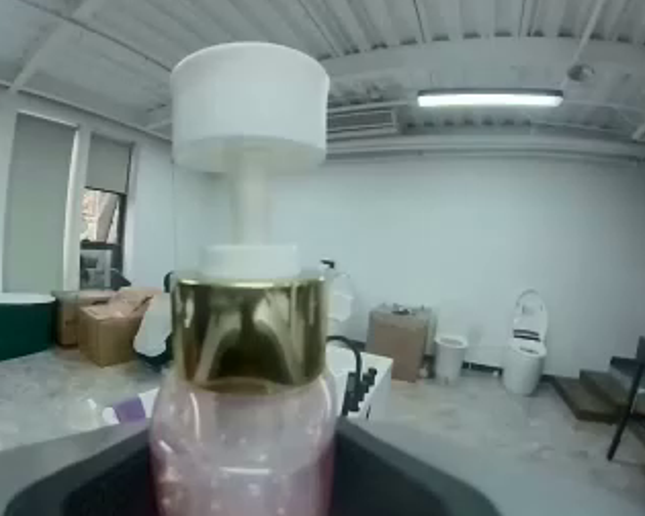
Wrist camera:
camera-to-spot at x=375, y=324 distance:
3.1 m.
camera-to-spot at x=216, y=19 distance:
1.9 m.
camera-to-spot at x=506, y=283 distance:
3.3 m.
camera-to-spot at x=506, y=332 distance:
3.3 m.
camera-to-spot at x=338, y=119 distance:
3.3 m.
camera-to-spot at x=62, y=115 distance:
2.6 m.
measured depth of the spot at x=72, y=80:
2.3 m.
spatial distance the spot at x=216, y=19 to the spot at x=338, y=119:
1.7 m.
